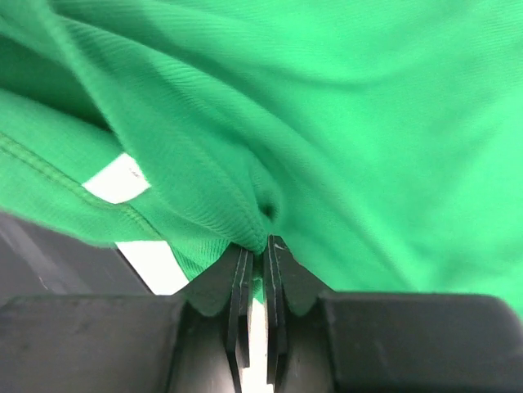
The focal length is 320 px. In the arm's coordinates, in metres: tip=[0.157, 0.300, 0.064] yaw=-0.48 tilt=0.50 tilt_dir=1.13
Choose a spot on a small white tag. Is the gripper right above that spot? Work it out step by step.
Small white tag: at (120, 182)
Going straight down, the gripper lands at: (256, 193)
Offset right in the picture ≈ -0.068 m
Offset up in the picture ≈ 0.019 m
Picture right, in the arm's axes = (cos(yaw), sin(yaw)) = (cos(-0.48), sin(-0.48)) = (0.887, -0.462)
Picture up, in the arm's axes = (-sin(yaw), cos(yaw)) = (0.462, 0.887)
Move = offset right · picture right + offset up · picture up = -0.068 · (0.887, -0.462) + 0.019 · (0.462, 0.887) = (-0.052, 0.048) m
Target = tip + move = (0.157, 0.300) + (-0.052, 0.048) = (0.105, 0.348) m
Distance to move = √((-0.052)² + 0.048²) = 0.071 m
Lined up (within 0.02 m)? 0.071 ≥ 0.02, so no
